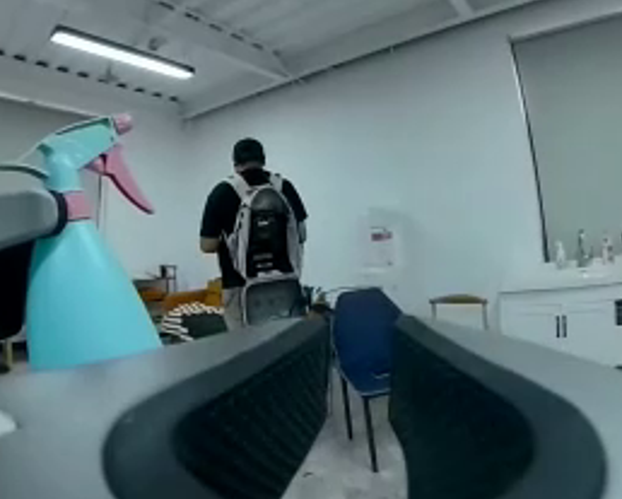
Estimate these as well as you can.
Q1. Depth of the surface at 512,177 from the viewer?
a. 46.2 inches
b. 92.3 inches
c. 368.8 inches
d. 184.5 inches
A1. b

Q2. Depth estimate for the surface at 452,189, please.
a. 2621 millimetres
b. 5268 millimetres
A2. a

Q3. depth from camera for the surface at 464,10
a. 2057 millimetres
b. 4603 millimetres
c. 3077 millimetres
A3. a

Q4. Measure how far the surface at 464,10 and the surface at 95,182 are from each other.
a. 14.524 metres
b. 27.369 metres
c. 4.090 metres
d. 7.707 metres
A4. c

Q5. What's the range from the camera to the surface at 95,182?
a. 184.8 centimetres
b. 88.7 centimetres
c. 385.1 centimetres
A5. c

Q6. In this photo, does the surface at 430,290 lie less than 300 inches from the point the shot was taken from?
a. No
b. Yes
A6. b

